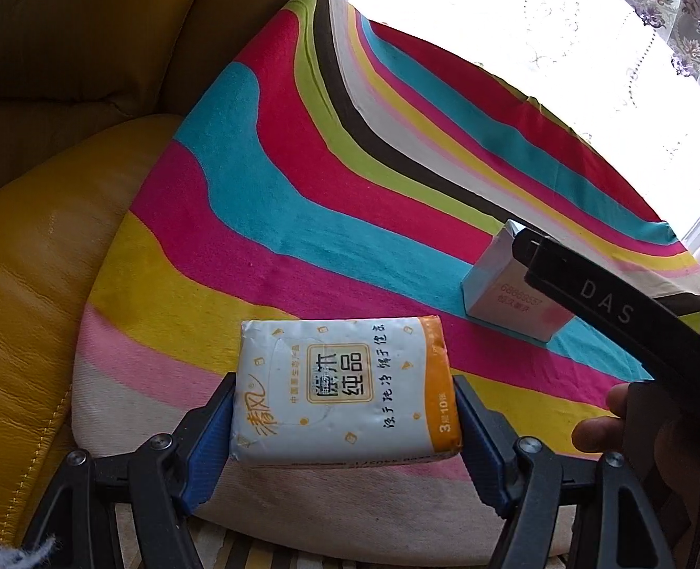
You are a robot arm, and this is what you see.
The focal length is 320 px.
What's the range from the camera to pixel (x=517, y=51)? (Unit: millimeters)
About 428 mm
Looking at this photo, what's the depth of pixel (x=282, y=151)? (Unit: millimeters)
About 221 mm
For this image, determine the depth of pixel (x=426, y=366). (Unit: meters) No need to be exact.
About 0.10 m
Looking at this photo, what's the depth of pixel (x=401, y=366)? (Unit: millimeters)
About 99 mm
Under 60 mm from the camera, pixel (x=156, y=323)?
No
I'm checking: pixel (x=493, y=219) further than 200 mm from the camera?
Yes
